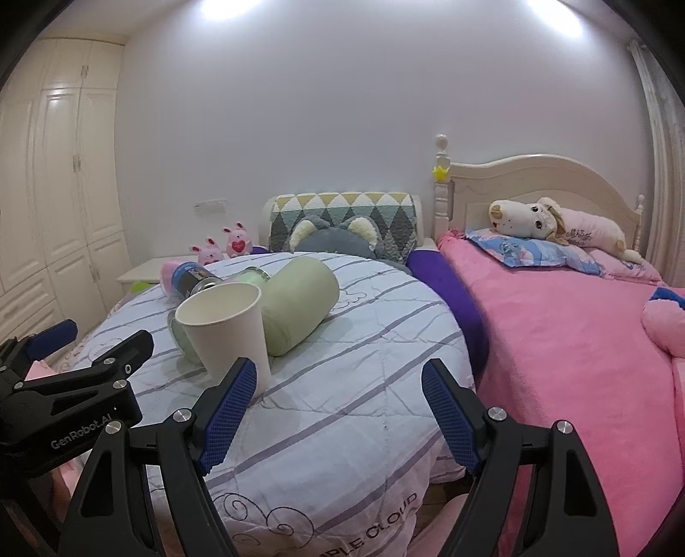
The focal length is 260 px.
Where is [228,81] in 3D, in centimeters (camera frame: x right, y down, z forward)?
(-60.8, -118.1, 102.3)

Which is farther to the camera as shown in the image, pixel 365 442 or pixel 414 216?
pixel 414 216

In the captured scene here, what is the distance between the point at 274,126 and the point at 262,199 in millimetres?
403

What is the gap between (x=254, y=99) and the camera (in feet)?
3.521

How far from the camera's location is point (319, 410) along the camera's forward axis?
19.4cm

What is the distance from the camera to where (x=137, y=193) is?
4.593 feet

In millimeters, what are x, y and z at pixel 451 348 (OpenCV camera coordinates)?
(122, 59, 262)

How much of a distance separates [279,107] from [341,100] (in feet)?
1.052

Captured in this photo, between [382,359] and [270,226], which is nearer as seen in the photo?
[382,359]

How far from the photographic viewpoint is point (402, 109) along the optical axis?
3.325 feet

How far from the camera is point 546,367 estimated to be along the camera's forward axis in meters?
0.397

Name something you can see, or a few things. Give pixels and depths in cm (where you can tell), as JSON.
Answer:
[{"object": "plush dog", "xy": [539, 220], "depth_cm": 88.3}, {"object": "pink bed", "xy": [578, 342]}]

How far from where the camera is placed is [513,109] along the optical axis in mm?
882

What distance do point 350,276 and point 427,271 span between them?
0.482m

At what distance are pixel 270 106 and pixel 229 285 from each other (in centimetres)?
131.4

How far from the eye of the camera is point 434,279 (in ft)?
2.524

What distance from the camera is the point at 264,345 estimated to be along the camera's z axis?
212mm
